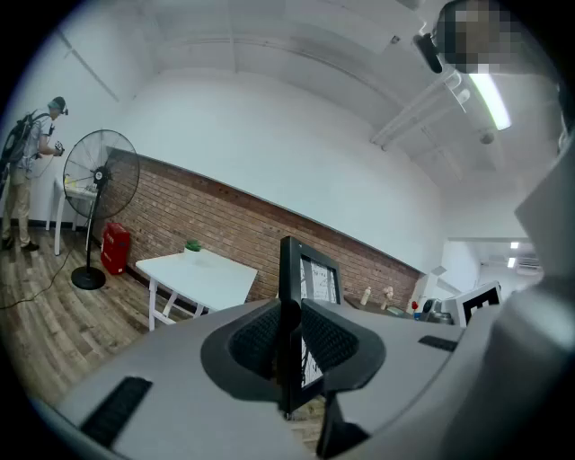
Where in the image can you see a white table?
<198, 277>
